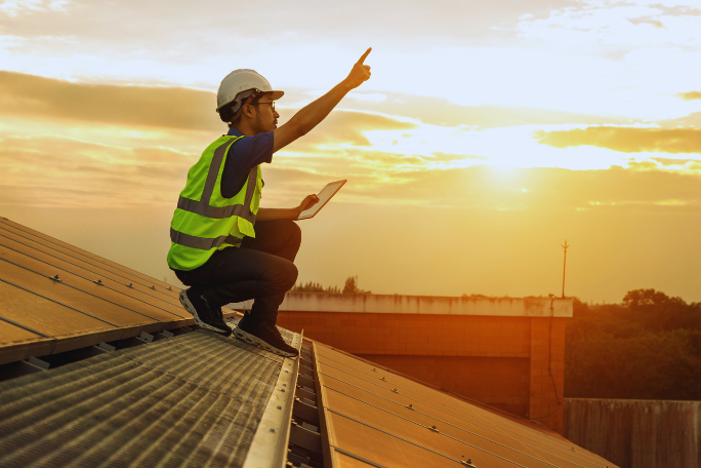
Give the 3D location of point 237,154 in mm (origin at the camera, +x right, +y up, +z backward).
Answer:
(-634, 443, -4056)

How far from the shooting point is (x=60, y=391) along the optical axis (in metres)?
2.13

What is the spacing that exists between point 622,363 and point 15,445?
46546 mm

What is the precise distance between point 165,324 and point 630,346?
4537 centimetres

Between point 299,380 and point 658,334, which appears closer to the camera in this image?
point 299,380

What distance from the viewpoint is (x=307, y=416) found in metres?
3.27

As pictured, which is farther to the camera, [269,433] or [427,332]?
[427,332]

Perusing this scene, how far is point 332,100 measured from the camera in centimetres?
395

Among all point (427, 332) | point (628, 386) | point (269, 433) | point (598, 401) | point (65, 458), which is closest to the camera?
point (65, 458)

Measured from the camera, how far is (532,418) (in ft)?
47.6

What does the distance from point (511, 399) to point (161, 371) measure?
12.7 metres

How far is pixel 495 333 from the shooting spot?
1457 cm

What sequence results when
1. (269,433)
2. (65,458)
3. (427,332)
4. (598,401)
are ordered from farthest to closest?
1. (598,401)
2. (427,332)
3. (269,433)
4. (65,458)

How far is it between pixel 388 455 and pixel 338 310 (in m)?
11.8

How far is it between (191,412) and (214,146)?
214 centimetres

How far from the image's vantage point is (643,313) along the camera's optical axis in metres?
61.8

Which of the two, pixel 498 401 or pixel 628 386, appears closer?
pixel 498 401

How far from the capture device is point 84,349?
3066mm

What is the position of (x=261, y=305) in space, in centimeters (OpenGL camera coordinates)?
(-57, -46, -466)

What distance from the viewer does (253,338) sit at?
16.0 feet

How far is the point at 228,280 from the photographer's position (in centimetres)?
452

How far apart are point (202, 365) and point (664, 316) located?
6391 cm

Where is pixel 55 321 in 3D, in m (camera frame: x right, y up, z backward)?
(-1.18, -0.35, -2.88)
